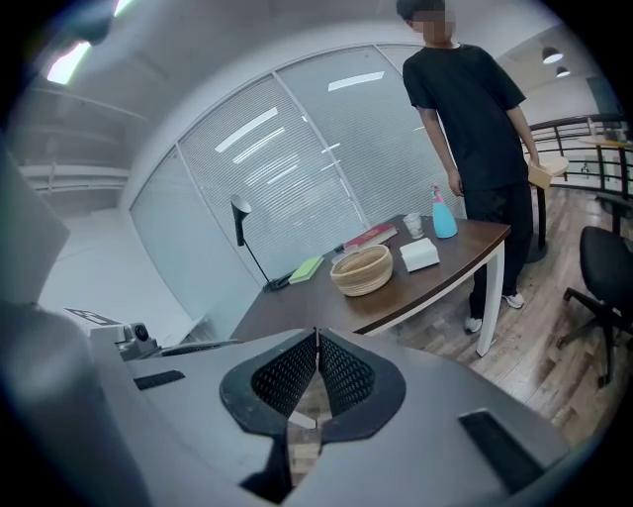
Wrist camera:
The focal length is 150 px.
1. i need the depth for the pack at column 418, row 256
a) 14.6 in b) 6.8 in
a) 14.6 in
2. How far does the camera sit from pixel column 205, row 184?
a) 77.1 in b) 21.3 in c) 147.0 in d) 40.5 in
d) 40.5 in
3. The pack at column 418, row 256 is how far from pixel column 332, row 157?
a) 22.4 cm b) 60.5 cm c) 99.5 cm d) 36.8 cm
c) 99.5 cm
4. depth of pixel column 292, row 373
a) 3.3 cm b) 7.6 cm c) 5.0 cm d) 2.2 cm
b) 7.6 cm
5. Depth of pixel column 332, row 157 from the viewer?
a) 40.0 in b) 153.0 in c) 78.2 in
a) 40.0 in
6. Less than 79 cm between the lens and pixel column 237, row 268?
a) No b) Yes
a) No
